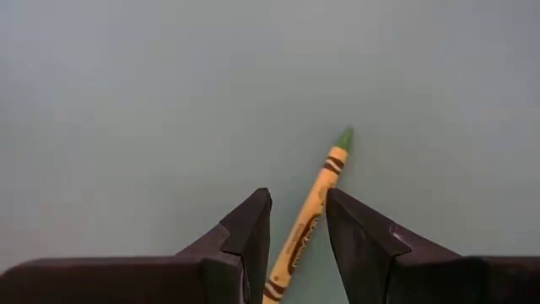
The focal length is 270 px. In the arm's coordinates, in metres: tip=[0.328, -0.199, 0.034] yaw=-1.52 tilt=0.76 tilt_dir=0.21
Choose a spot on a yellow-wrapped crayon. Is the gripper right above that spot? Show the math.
Yellow-wrapped crayon: pixel (311, 210)
Where the gripper would land: (301, 213)
Offset right in the image: about 0.005 m
Offset up in the image: about 0.001 m
Image right, in the arm's axes = (cos(yaw), sin(yaw)) = (cos(-1.52), sin(-1.52)) = (0.051, -0.999)
Image up, in the arm's axes = (-sin(yaw), cos(yaw)) = (0.999, 0.051)
Move = offset right * image right + offset up * image up = 0.005 * (0.051, -0.999) + 0.001 * (0.999, 0.051) = (0.001, -0.005) m
New position = tip + move = (0.328, -0.199) + (0.001, -0.005) = (0.329, -0.204) m
Length of the move = sqrt(0.001^2 + (-0.005)^2) = 0.005 m
Lined up (within 0.02 m)? 0.005 < 0.02, so yes
